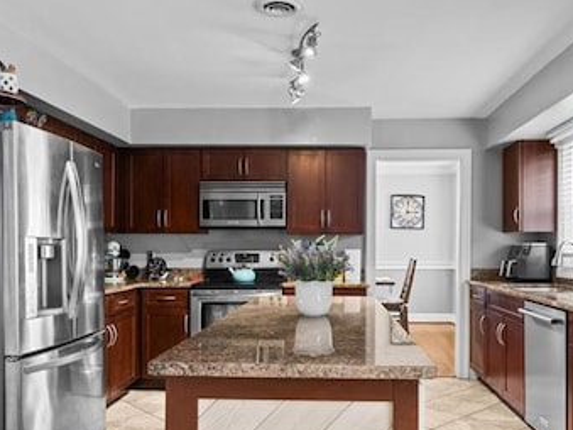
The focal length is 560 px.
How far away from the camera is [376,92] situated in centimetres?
451

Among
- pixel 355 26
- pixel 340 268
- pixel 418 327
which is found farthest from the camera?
pixel 418 327

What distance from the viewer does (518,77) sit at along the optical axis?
403 centimetres

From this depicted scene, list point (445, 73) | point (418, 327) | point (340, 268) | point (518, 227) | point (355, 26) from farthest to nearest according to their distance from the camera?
point (418, 327) > point (518, 227) > point (445, 73) > point (355, 26) > point (340, 268)

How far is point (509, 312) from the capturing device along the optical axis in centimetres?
395

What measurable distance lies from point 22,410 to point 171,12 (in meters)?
2.13

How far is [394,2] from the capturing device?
2.91 meters

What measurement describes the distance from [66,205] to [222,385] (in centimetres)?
191

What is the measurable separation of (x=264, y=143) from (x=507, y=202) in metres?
2.25

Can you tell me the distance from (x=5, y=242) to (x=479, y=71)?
313 cm

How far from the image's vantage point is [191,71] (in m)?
4.15

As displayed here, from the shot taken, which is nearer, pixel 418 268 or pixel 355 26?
pixel 355 26

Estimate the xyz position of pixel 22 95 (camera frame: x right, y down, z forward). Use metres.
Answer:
(-1.58, -0.70, 3.63)

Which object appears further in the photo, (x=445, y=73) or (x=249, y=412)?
(x=445, y=73)

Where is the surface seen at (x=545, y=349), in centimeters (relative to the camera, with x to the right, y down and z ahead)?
(159, 82, 324)

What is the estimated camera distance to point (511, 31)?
323 cm

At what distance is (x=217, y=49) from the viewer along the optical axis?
3.66 meters

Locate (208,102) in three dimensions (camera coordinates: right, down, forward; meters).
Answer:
(-0.65, -0.94, 4.98)

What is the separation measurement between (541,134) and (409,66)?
1476 mm

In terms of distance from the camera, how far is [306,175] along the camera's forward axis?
515cm

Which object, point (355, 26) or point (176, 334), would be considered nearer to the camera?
point (355, 26)

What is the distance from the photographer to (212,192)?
5209 mm

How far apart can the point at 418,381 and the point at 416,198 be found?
7645 millimetres
